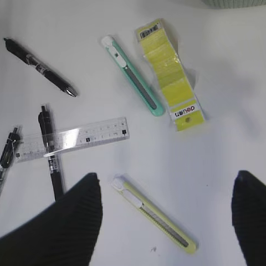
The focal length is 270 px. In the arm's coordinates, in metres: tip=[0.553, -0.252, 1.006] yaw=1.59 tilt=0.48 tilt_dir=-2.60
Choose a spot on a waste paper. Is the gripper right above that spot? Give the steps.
Waste paper: pixel (169, 77)
Where the gripper would land: (206, 141)
Gap right in the picture: about -0.044 m
Gap up in the picture: about 0.079 m
Picture right, in the arm's axes = (cos(yaw), sin(yaw)) = (cos(1.59), sin(1.59)) = (-0.019, 1.000)
Picture up, in the arm's axes = (-sin(yaw), cos(yaw)) = (-1.000, -0.019)
Move = gap right * picture right + gap up * picture up = -0.044 * (-0.019, 1.000) + 0.079 * (-1.000, -0.019) = (-0.078, -0.046) m
Target = tip + move = (0.553, -0.252) + (-0.078, -0.046) = (0.475, -0.298) m
Length of the move = sqrt((-0.078)^2 + (-0.046)^2) = 0.091 m
Lined up (within 0.02 m)? 0.091 >= 0.02, so no
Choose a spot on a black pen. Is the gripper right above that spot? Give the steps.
Black pen: pixel (49, 155)
Where the gripper would land: (206, 141)
Gap right in the picture: about -0.209 m
Gap up in the picture: about -0.021 m
Picture right, in the arm's axes = (cos(yaw), sin(yaw)) = (cos(1.59), sin(1.59)) = (-0.019, 1.000)
Picture up, in the arm's axes = (-sin(yaw), cos(yaw)) = (-1.000, -0.019)
Move = gap right * picture right + gap up * picture up = -0.209 * (-0.019, 1.000) + (-0.021) * (-1.000, -0.019) = (0.025, -0.209) m
Target = tip + move = (0.553, -0.252) + (0.025, -0.209) = (0.578, -0.461) m
Length of the move = sqrt(0.025^2 + (-0.209)^2) = 0.210 m
Lined up (within 0.02 m)? 0.210 >= 0.02, so no
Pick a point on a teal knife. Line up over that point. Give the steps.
Teal knife: pixel (132, 75)
Where the gripper would land: (206, 141)
Gap right in the picture: about -0.094 m
Gap up in the picture: about 0.084 m
Picture right, in the arm's axes = (cos(yaw), sin(yaw)) = (cos(1.59), sin(1.59)) = (-0.019, 1.000)
Picture up, in the arm's axes = (-sin(yaw), cos(yaw)) = (-1.000, -0.019)
Move = gap right * picture right + gap up * picture up = -0.094 * (-0.019, 1.000) + 0.084 * (-1.000, -0.019) = (-0.082, -0.096) m
Target = tip + move = (0.553, -0.252) + (-0.082, -0.096) = (0.471, -0.348) m
Length of the move = sqrt((-0.082)^2 + (-0.096)^2) = 0.126 m
Lined up already (within 0.02 m)? 0.126 >= 0.02, so no
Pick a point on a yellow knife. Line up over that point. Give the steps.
Yellow knife: pixel (155, 215)
Where the gripper would land: (206, 141)
Gap right in the picture: about -0.061 m
Gap up in the picture: about -0.090 m
Picture right, in the arm's axes = (cos(yaw), sin(yaw)) = (cos(1.59), sin(1.59)) = (-0.019, 1.000)
Picture up, in the arm's axes = (-sin(yaw), cos(yaw)) = (-1.000, -0.019)
Move = gap right * picture right + gap up * picture up = -0.061 * (-0.019, 1.000) + (-0.090) * (-1.000, -0.019) = (0.091, -0.059) m
Target = tip + move = (0.553, -0.252) + (0.091, -0.059) = (0.644, -0.311) m
Length of the move = sqrt(0.091^2 + (-0.059)^2) = 0.108 m
Lined up already (within 0.02 m)? 0.108 >= 0.02, so no
